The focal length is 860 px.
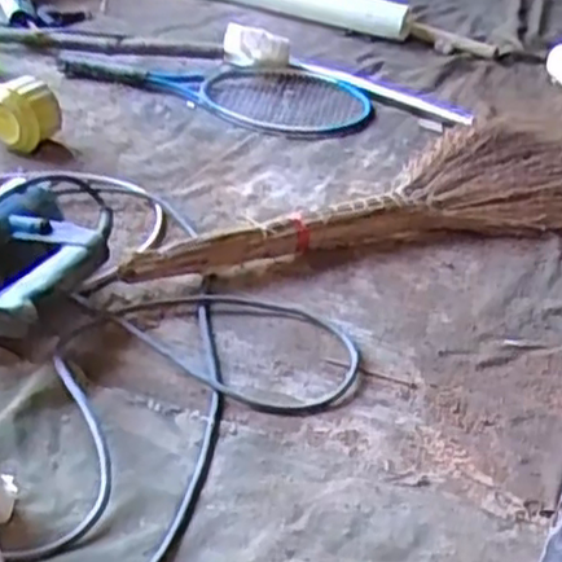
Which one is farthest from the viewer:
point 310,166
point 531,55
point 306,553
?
point 531,55

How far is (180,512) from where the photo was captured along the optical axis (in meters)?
0.763

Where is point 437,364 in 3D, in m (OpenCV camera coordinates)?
(0.175, 0.093, 0.954)

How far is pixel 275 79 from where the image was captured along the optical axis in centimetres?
152.2

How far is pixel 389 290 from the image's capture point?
3.468 feet

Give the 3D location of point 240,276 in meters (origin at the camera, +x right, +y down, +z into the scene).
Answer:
(-0.047, -0.002, 1.071)

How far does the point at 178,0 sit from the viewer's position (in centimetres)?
184.4

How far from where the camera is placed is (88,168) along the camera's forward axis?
1.260m

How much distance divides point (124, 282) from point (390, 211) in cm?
35.0

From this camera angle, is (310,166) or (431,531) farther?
(310,166)

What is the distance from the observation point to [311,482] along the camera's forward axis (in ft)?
2.627

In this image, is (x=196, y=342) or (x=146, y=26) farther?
(x=146, y=26)

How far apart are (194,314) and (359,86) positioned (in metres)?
0.664

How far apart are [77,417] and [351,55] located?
107.3 cm

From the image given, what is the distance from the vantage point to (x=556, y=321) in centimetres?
102.4

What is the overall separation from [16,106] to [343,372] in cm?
63.2

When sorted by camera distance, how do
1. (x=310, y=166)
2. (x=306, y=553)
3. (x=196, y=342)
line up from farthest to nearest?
(x=310, y=166) > (x=196, y=342) > (x=306, y=553)

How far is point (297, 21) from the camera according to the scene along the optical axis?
1767mm

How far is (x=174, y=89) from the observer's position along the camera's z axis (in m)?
1.492

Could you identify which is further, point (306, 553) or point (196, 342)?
point (196, 342)

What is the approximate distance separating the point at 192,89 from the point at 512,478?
3.032ft

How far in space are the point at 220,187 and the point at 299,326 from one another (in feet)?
1.112

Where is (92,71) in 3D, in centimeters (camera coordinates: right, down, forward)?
(-28.8, -31.7, 148.5)
